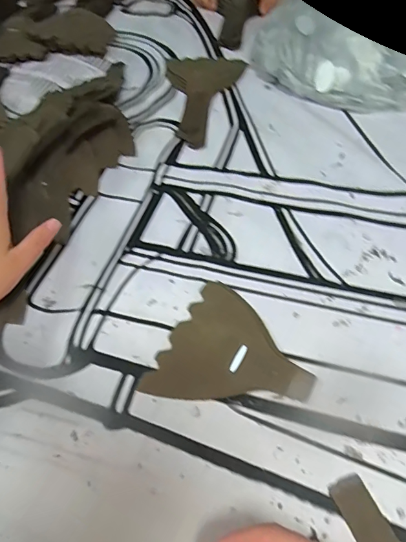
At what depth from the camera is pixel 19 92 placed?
0.795m

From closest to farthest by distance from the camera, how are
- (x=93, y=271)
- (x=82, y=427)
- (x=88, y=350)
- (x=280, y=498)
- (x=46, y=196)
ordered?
(x=280, y=498), (x=82, y=427), (x=88, y=350), (x=93, y=271), (x=46, y=196)

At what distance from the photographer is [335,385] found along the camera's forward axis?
396mm

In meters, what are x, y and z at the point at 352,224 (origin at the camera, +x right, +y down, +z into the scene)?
(0.182, -0.056, 0.523)

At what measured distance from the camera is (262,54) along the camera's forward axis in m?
0.693

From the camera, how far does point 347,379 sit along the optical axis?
39.9 cm

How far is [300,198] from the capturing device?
0.556m

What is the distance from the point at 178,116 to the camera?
69.5 cm

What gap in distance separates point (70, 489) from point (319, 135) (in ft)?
1.757

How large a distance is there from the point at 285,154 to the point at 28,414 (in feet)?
1.492

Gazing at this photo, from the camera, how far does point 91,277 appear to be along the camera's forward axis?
495 millimetres

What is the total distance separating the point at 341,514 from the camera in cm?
33.6

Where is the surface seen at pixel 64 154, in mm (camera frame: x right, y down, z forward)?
(-189, -159, 589)

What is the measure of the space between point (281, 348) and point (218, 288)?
0.097m

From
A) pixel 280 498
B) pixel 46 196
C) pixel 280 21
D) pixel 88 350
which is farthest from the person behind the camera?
pixel 280 21

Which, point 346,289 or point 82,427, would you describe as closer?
point 82,427

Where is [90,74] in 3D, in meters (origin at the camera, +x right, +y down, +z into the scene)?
(-0.212, -0.370, 0.808)

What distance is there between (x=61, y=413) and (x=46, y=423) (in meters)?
0.015

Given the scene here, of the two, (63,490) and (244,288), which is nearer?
(63,490)

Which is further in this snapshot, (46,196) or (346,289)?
(46,196)

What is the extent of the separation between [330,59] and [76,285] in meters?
0.502

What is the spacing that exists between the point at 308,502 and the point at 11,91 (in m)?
0.821

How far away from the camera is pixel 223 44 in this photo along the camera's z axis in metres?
0.837
